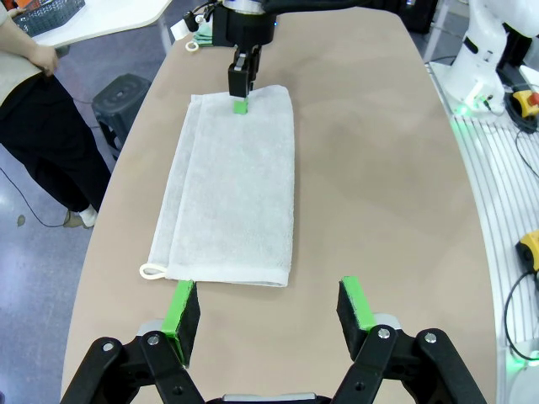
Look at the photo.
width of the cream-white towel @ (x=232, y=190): 19.0 centimetres
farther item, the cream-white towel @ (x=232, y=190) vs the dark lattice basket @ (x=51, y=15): the dark lattice basket
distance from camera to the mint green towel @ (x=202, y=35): 62.6 centimetres
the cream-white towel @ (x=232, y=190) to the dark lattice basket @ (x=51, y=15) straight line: 110.7 centimetres
